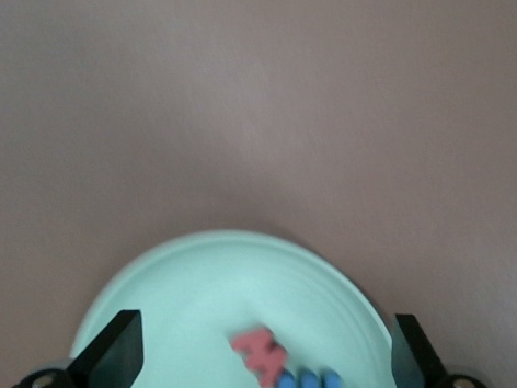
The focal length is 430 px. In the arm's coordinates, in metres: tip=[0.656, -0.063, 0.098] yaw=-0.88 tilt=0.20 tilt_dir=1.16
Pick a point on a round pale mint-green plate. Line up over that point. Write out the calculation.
Round pale mint-green plate: pixel (202, 288)
Where the gripper would land: (292, 289)
Offset right in the image ≈ -0.056 m
Offset up in the image ≈ 0.000 m
Image right, in the arm's axes = (cos(yaw), sin(yaw)) = (cos(-0.88), sin(-0.88)) = (0.637, -0.771)
Image up, in the arm's axes = (-sin(yaw), cos(yaw)) = (0.771, 0.637)
Move = offset right * image right + offset up * image up = -0.056 * (0.637, -0.771) + 0.000 * (0.771, 0.637) = (-0.036, 0.043) m
Goal = tip + move = (0.656, -0.063) + (-0.036, 0.043) = (0.620, -0.020) m
Distance to move = sqrt((-0.036)^2 + 0.043^2) = 0.056 m
Lined up to begin with (within 0.02 m)? 0.056 >= 0.02, so no
